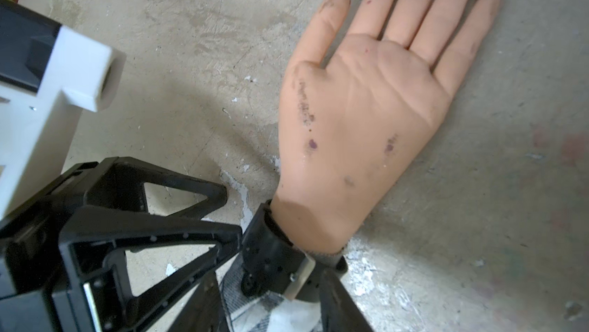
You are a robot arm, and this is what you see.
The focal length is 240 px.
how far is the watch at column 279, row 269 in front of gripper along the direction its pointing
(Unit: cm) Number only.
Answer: 2.0
